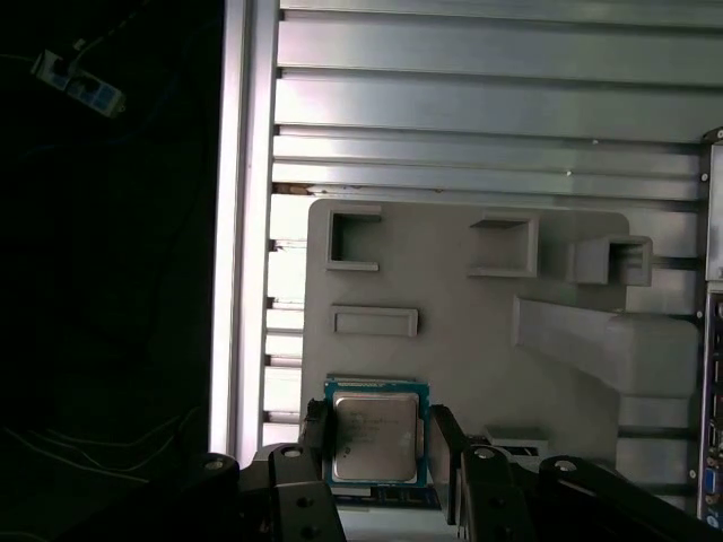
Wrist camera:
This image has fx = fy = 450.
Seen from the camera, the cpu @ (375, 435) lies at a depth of 15.6 cm.
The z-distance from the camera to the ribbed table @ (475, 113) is 30.7 cm.
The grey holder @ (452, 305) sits 30.2 cm from the camera.
